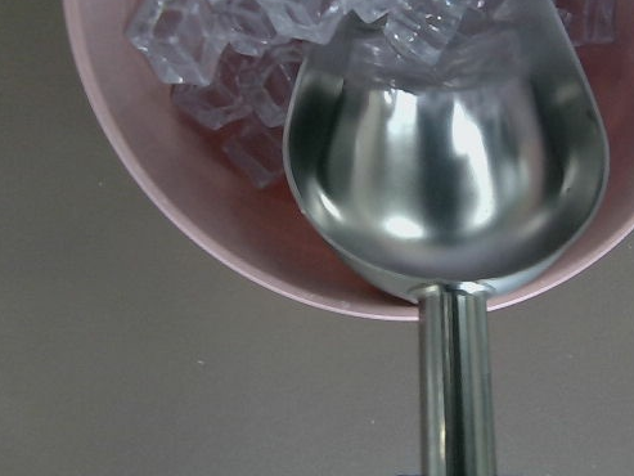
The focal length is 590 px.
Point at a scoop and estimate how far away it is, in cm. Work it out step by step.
Pixel: (449, 193)
Opposite edges: (367, 279), (606, 175)
Span in pixels = √((606 - 367)² + (279 - 175)²) = 261 px
Physical span ≈ 6.7 cm
Depth = focal length × physical span / span in pixels = 590 × 6.7 / 261 = 15.1 cm
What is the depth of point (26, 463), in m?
0.25
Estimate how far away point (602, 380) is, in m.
0.30
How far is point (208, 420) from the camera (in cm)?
26.7
